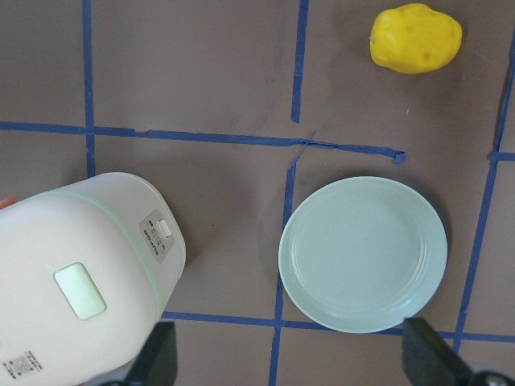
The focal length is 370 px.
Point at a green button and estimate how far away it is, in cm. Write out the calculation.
Location: (76, 283)
Edge pixels: (66, 267), (94, 315)
Apparent span = √((94 - 66)² + (315 - 267)²) = 56 px
True span ≈ 4.5 cm
Depth = focal length × true span / apparent span = 370 × 4.5 / 56 = 29.7 cm
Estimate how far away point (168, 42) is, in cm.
42.2
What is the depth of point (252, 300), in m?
0.489
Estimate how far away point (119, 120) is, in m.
0.443
